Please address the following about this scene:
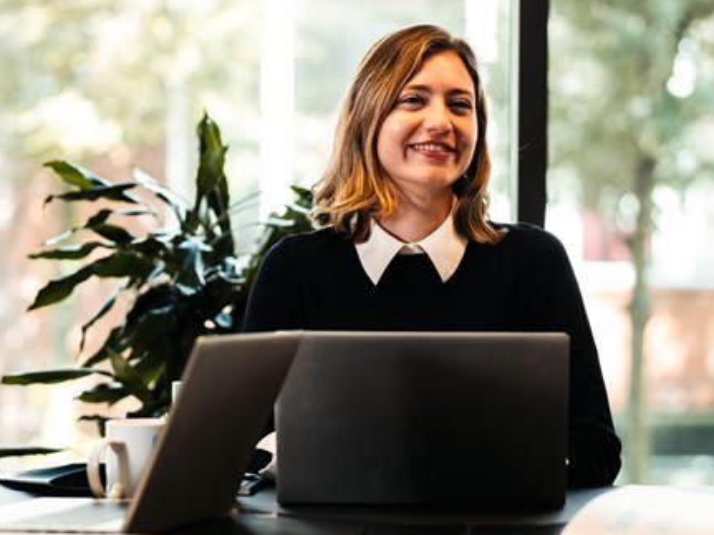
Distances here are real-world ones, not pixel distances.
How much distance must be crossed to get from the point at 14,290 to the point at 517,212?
4.68 feet

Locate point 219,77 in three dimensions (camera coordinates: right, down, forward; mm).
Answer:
(-348, -484, 3594)

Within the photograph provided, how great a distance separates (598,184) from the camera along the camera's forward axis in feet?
11.9

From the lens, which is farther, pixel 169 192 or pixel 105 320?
pixel 105 320

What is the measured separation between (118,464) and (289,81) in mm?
1945

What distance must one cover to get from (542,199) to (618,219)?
512 mm

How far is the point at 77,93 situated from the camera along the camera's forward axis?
3.70 m

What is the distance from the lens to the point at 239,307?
2.85 meters

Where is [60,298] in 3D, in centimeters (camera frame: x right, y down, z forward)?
(-59, 6, 282)

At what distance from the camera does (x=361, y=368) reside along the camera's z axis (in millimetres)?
1668

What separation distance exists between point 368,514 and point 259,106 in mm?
2010

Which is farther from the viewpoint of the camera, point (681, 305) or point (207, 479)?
point (681, 305)

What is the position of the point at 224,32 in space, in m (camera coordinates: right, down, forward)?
(-0.34, -0.60, 3.60)

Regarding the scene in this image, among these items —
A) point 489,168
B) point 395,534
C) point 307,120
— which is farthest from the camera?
point 307,120

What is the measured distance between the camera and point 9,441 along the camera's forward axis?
12.3 feet

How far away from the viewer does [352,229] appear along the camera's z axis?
2461 mm

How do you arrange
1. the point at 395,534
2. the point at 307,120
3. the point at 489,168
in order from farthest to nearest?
the point at 307,120 > the point at 489,168 > the point at 395,534

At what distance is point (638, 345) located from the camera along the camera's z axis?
148 inches

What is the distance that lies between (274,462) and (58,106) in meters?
2.01

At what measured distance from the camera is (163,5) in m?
3.66

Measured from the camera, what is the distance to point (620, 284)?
12.3 feet

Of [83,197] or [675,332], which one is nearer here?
[83,197]

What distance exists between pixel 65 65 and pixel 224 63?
44 cm
